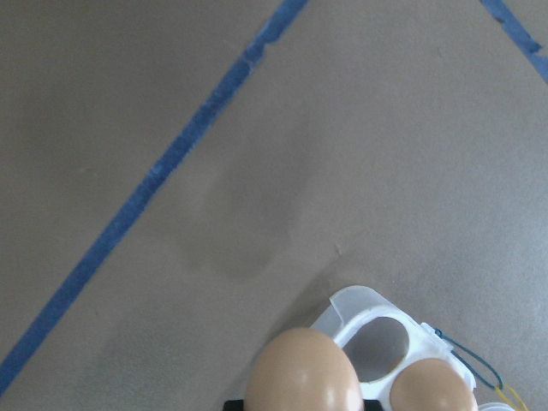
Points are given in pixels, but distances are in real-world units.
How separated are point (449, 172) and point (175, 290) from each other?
0.173 meters

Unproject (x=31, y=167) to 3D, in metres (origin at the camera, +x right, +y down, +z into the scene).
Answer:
(-0.113, -0.019, 0.185)

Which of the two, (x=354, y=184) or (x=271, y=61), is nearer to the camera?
(x=271, y=61)

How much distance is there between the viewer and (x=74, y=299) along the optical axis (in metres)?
0.204

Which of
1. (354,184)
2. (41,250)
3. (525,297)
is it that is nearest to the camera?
(41,250)

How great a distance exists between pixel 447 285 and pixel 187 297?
163 millimetres

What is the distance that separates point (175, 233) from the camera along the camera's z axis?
207 millimetres

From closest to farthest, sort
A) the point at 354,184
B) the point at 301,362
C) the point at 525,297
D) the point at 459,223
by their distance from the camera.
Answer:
the point at 301,362
the point at 354,184
the point at 459,223
the point at 525,297

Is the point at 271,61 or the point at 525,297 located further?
the point at 525,297

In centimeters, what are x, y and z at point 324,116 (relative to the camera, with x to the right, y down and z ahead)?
(2.6, -4.8, 21.2)

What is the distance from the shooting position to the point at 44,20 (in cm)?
17.3

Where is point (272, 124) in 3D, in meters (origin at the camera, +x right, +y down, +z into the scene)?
(-0.001, -0.043, 0.206)

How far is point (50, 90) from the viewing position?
17.9cm

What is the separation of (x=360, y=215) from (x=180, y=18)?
0.139 meters

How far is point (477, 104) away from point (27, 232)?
0.250 m

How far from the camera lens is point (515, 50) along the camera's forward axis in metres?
0.230

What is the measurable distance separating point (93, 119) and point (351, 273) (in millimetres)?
161

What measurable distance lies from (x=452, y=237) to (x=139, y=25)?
0.693 ft

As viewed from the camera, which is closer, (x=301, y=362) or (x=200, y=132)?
(x=301, y=362)

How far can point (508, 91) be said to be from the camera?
235 millimetres

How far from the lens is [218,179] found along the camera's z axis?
20.6 centimetres

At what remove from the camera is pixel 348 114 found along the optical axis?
0.215 meters

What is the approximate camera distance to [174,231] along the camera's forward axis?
0.679 ft
